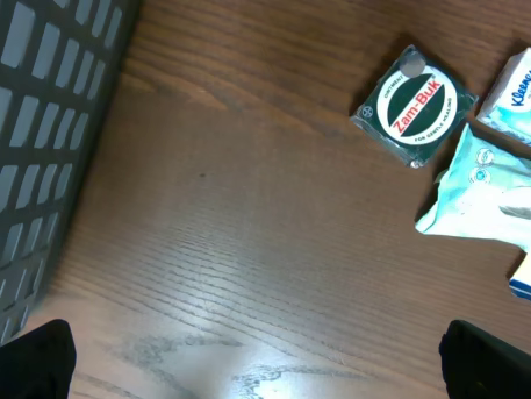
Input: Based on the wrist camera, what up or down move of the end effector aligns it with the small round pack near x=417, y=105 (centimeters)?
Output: up: 2.2
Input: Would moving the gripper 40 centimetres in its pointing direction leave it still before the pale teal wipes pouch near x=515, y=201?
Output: no
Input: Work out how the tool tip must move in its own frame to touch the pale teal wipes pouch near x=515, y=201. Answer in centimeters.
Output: right: 18.1, down: 3.7, forward: 16.4
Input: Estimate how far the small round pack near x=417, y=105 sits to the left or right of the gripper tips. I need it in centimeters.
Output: right: 11.6
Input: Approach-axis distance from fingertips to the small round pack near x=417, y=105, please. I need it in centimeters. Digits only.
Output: 20.1
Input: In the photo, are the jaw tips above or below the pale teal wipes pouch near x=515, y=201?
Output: below
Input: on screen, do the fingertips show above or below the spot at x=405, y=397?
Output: above
